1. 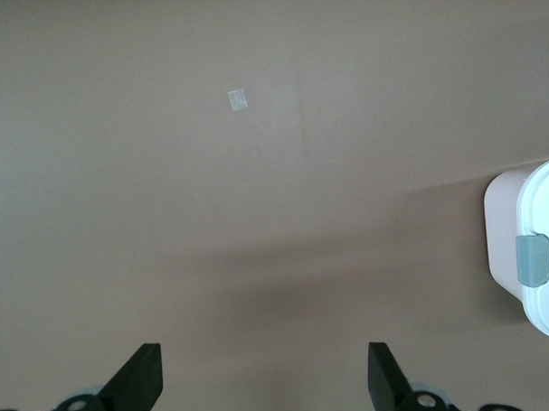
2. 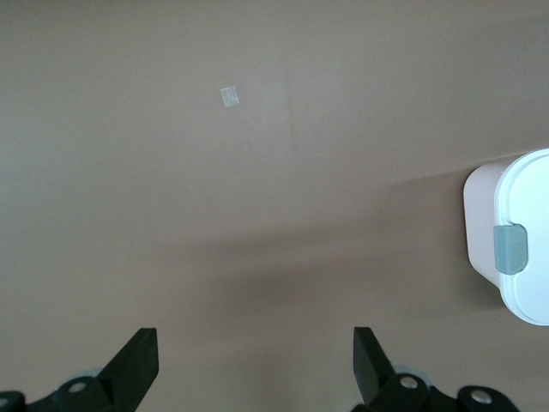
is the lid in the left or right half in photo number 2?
Right
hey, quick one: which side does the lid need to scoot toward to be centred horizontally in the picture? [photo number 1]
Left
